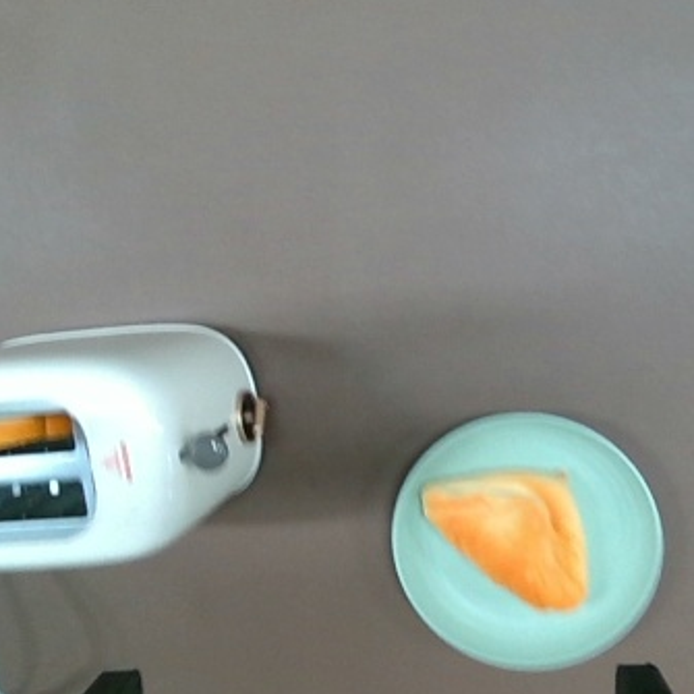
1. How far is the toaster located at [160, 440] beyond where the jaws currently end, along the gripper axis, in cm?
31.4
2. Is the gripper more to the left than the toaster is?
No
